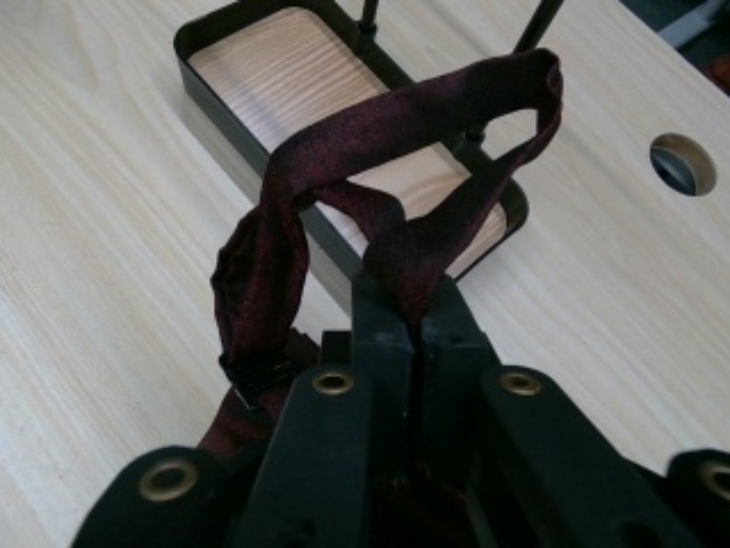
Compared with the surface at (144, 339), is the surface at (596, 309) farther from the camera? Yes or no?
Yes.
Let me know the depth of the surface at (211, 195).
Around 267 millimeters.
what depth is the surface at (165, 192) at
Around 263 millimeters.
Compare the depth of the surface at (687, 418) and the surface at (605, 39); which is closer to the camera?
The surface at (687, 418).
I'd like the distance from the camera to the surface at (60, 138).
Around 263 millimeters.
